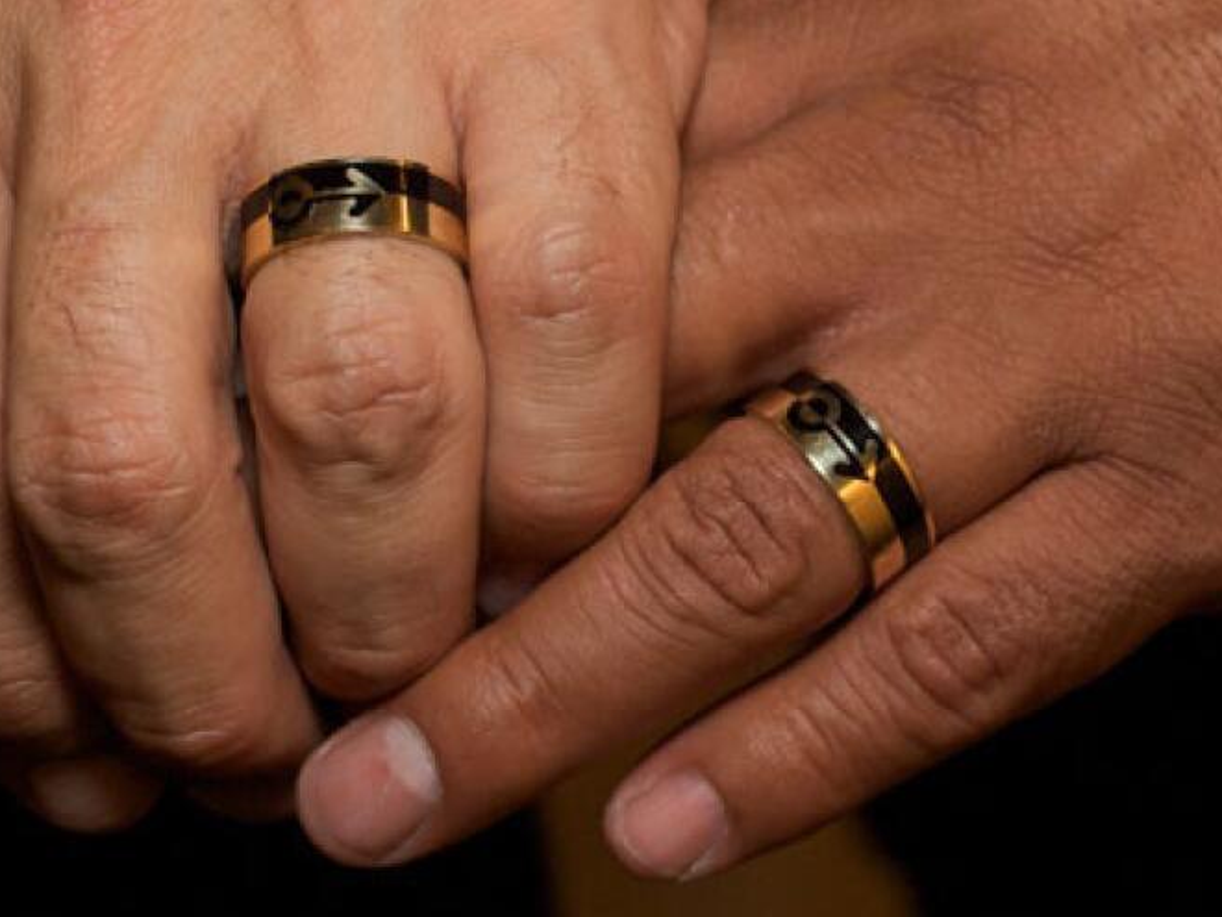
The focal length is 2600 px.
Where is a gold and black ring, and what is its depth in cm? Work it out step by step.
Location: (352, 208)
Edges: (239, 215), (463, 200)
Apparent size = sqrt((463 - 239)^2 + (215 - 200)^2) = 225 px
Physical size ≈ 2.1 cm
Depth = focal length * physical size / apparent size = 2600 * 2.1 / 225 = 24.3 cm
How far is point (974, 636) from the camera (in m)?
0.264
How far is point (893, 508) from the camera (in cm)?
26.0
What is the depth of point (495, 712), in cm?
26.5
